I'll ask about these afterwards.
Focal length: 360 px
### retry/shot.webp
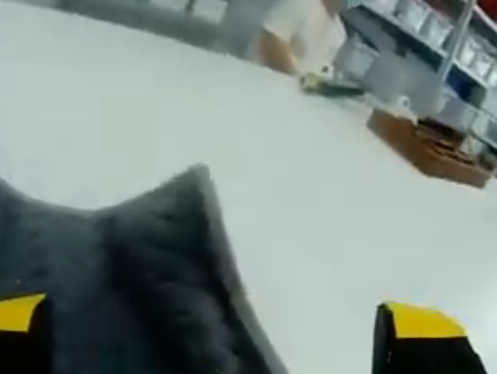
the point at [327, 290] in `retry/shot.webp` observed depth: 11.9 inches
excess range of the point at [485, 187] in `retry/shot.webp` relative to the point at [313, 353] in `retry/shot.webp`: 30.2 inches
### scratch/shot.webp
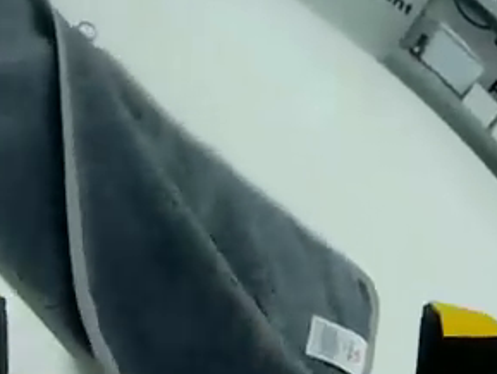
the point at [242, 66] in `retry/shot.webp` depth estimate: 38.4 inches
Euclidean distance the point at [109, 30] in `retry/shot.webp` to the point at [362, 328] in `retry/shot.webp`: 33.1 inches
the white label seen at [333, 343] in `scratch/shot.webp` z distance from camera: 8.5 inches
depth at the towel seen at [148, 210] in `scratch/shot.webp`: 7.5 inches
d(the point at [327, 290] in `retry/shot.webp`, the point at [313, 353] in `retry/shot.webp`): 2.9 inches
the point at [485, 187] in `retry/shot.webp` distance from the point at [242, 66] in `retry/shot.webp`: 33.9 inches
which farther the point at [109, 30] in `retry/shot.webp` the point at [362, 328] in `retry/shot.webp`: the point at [109, 30] in `retry/shot.webp`
